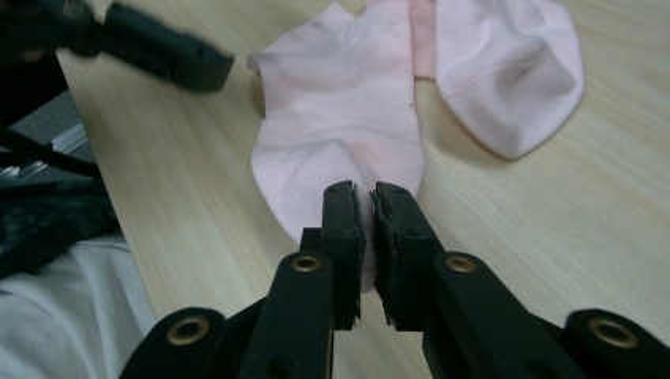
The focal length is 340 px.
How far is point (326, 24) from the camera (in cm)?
21.7
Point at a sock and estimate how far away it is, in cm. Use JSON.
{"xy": [321, 112], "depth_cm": 18.4}
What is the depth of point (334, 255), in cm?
7.5
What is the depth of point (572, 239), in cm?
13.1
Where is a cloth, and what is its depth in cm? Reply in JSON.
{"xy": [78, 319], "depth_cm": 19.3}
